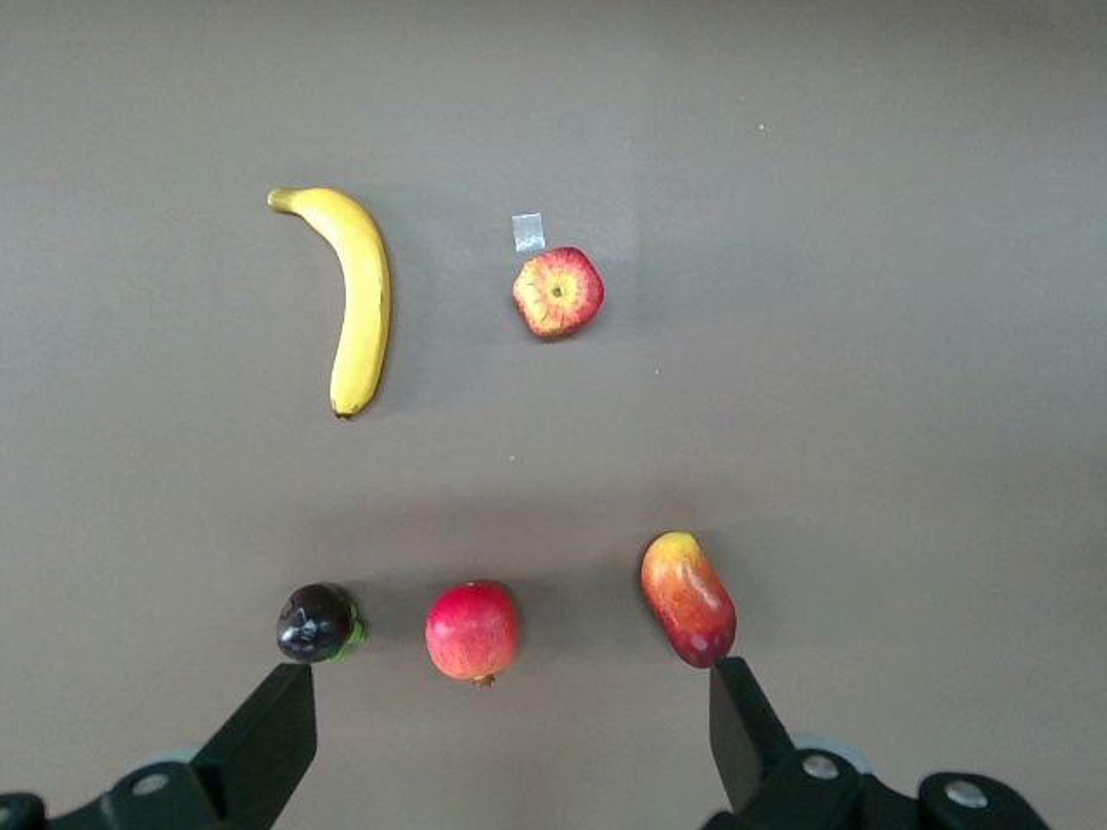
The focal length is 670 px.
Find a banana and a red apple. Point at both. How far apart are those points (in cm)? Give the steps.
Banana: at (339, 220), depth ≈ 52.6 cm
Red apple: at (559, 286), depth ≈ 52.7 cm
Gap across the image ≈ 18.1 cm
Depth gap = 52.7 - 52.6 = 0.1 cm
Straight-line distance = √(gap across the image² + depth gap²) = √(18.1² + 0.1²) = 18.1 cm
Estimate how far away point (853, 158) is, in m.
0.564
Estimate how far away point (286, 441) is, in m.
0.575
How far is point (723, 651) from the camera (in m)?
0.569
